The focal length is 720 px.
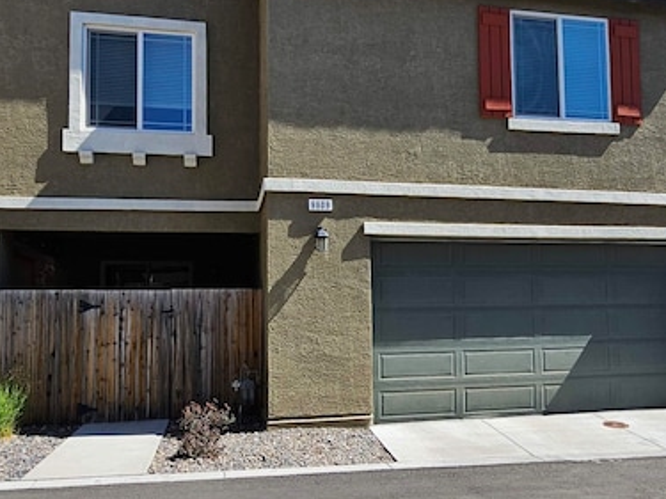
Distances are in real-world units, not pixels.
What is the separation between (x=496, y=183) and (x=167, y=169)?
4.64 meters

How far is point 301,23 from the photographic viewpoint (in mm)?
9708

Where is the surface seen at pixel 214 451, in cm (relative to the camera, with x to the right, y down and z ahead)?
(-130, 222, 793)

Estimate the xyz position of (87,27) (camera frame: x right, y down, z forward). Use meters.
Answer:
(-3.41, -3.10, 10.40)

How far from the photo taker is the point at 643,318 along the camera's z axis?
1026 cm

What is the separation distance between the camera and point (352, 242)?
9462mm

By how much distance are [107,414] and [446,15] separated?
23.6 ft

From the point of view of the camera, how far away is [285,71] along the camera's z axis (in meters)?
9.59

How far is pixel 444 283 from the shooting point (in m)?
9.84

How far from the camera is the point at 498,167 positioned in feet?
32.7

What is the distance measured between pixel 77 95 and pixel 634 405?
903 cm

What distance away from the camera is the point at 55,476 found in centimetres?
734

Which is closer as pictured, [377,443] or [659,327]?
[377,443]

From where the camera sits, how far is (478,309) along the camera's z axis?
32.4 ft

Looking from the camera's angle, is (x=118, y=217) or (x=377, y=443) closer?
(x=377, y=443)

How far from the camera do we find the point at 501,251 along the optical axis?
10031 mm

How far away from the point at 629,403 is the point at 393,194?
461cm

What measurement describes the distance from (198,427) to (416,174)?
14.2 feet

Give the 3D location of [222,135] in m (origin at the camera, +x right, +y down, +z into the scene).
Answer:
(-1.58, -1.64, 10.56)

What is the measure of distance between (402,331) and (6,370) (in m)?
5.19
